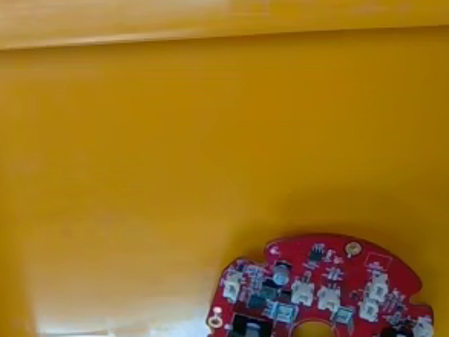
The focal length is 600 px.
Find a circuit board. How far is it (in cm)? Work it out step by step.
Pixel: (350, 294)
Endpoints: (209, 314), (432, 314)
Apparent size = 432 − 209 = 223 px
Physical size ≈ 9.3 cm
Depth = focal length × physical size / apparent size = 600 × 9.3 / 223 = 25.0 cm
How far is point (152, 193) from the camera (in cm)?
24.2
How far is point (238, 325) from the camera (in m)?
0.25
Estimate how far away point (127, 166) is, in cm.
23.8
